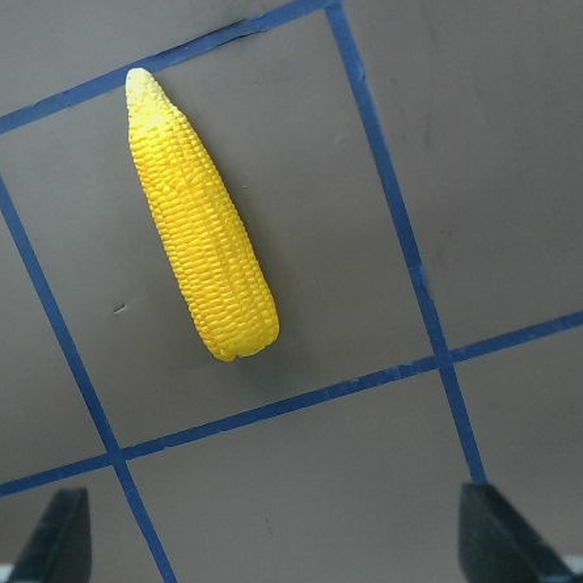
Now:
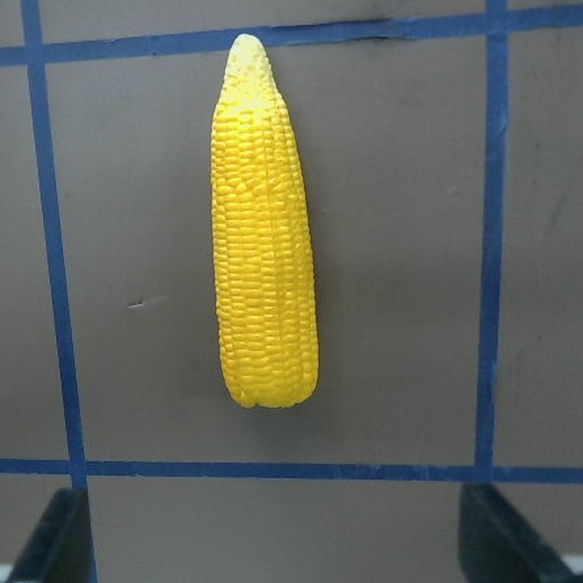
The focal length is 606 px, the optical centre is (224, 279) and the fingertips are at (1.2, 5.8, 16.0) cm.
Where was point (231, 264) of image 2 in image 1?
[178, 251]
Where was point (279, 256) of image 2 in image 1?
[213, 233]
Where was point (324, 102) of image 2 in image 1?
[215, 101]
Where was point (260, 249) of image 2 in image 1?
[196, 232]
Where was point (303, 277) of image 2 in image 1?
[239, 244]
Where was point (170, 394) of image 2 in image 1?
[169, 372]
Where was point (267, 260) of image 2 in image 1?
[205, 239]
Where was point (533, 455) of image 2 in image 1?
[480, 331]
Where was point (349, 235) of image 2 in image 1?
[270, 201]
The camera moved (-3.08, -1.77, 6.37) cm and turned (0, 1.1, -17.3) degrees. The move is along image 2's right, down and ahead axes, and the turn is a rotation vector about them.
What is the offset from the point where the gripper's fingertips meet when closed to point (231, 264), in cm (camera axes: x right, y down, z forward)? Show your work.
Match in image 1: (178, 251)
Lens distortion: small
Corrected for the turn = (178, 251) rotated by (0, -1.1, 17.3) degrees = (177, 237)
Shift in x = 177 - 231 = -54 px
Pixels from centre = 177 - 224 = -47 px
Depth = (focal length * move right - pixels from centre * move ahead) / shift = (606 * (-3.08) - (-47) * 6.37) / (-54) = (-1866.48 - (-299.39)) / (-54) = -1567.09 / (-54) = 29.0 cm
Right of the camera = (x - centre x) * depth / focal length = (231 - 224) * 29.0 / 606 = 0.3 cm
Down from the camera = (y - centre y) * depth / focal length = (264 - 279) * 29.0 / 606 = -0.7 cm
From the fingertips = (right, down, depth) - fingertips = (0.3, -0.7, 29.0) - (1.2, 5.8, 16.0) = (-0.9, -6.5, 13.0) cm
Between the fingers? no
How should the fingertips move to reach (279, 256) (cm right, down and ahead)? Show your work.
Match in image 1: (213, 233)
Lens distortion: small
Corrected for the turn = (213, 233) rotated by (0, -1.1, 17.3) degrees = (216, 230)
Shift in x = 216 - 279 = -63 px
Pixels from centre = 216 - 224 = -8 px
Depth = (focal length * move right - pixels from centre * move ahead) / shift = (606 * (-3.08) - (-8) * 6.37) / (-63) = (-1866.48 - (-50.96)) / (-63) = -1815.52 / (-63) = 28.8 cm
Right of the camera = (x - centre x) * depth / focal length = (279 - 224) * 28.8 / 606 = 2.6 cm
Down from the camera = (y - centre y) * depth / focal length = (256 - 279) * 28.8 / 606 = -1.1 cm
From the fingertips = (right, down, depth) - fingertips = (2.6, -1.1, 28.8) - (1.2, 5.8, 16.0) = (1.4, -6.9, 12.8) cm
Between the fingers? no
